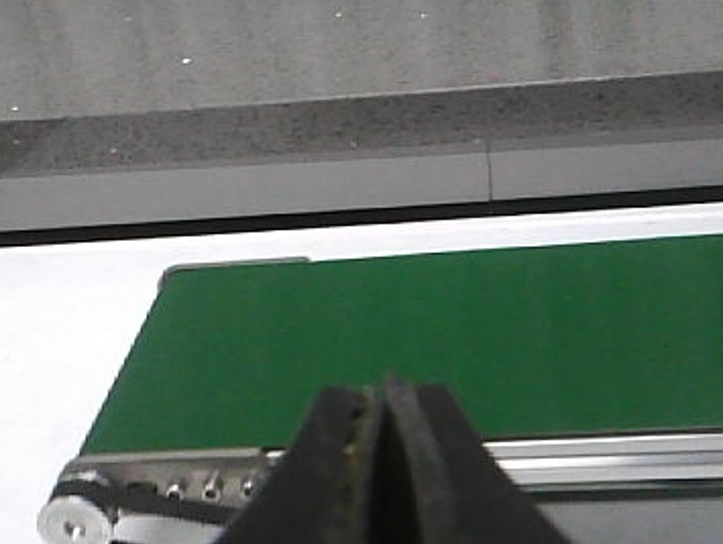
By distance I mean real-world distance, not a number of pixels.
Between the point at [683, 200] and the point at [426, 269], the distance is 270 mm.
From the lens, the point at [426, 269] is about 497 mm away.
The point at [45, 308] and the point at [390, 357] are 301 mm apart.
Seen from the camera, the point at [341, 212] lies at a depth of 712 mm.
